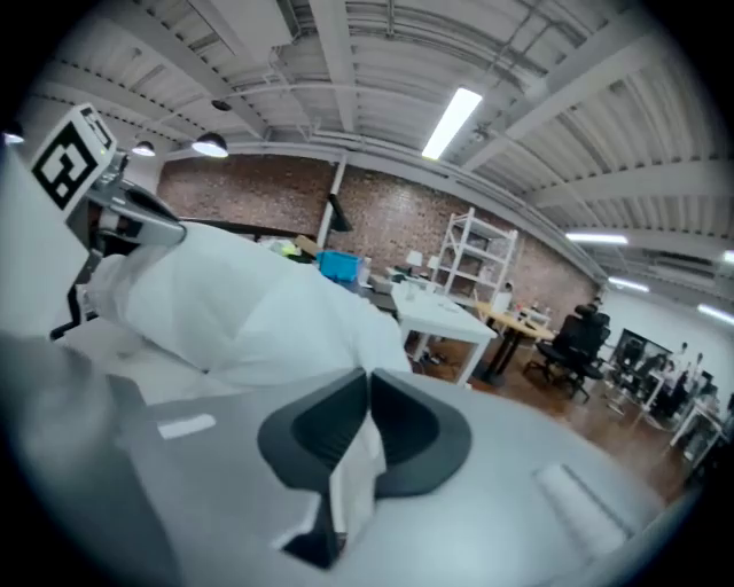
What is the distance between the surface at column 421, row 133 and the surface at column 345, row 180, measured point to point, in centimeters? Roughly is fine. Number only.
147
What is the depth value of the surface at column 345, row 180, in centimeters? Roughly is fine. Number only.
276
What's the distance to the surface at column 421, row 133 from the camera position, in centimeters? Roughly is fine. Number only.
208
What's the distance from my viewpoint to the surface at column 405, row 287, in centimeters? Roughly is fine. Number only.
116
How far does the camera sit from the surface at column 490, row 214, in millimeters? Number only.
2832
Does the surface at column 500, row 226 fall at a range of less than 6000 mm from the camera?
yes
